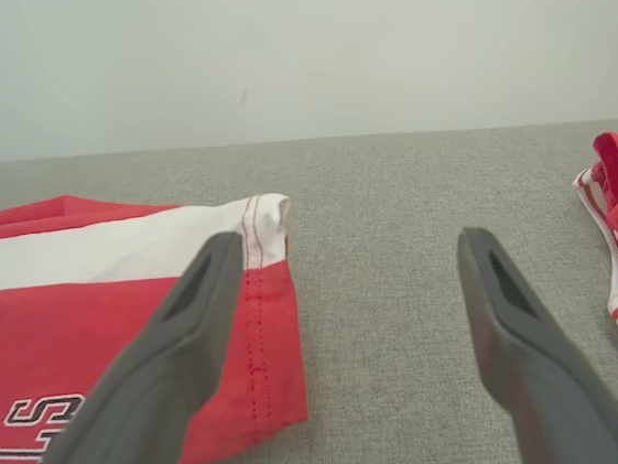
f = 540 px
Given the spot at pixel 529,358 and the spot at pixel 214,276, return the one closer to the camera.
It's the spot at pixel 529,358.

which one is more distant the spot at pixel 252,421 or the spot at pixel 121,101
Probably the spot at pixel 121,101.

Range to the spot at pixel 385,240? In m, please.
Approximately 0.316 m.

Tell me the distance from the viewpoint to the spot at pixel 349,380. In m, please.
Close to 0.236 m.

